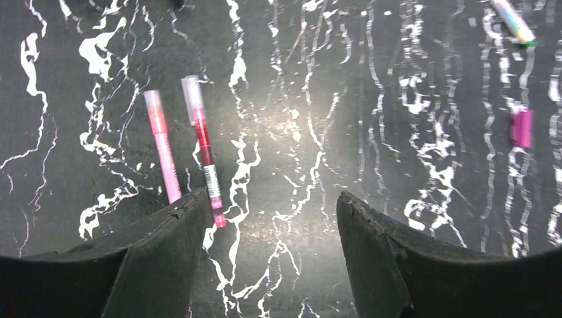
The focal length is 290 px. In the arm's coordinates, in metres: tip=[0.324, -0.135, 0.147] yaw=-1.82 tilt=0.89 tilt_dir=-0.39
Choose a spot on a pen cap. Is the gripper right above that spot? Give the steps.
Pen cap: pixel (153, 99)
Spot straight below the gripper: (249, 180)
Error right in the picture ≈ -0.088 m
Error up in the picture ≈ 0.073 m
Picture right, in the arm's axes = (cos(yaw), sin(yaw)) = (cos(-1.82), sin(-1.82)) = (-0.247, -0.969)
Picture up, in the arm's axes = (-sin(yaw), cos(yaw)) = (0.969, -0.247)
Move = error right × picture right + error up × picture up = -0.088 × (-0.247, -0.969) + 0.073 × (0.969, -0.247) = (0.092, 0.067) m
Goal = tip + move = (0.324, -0.135) + (0.092, 0.067) = (0.416, -0.068) m
Length of the move = √(0.092² + 0.067²) = 0.114 m
Lined up (within 0.02 m)? 0.114 ≥ 0.02, so no
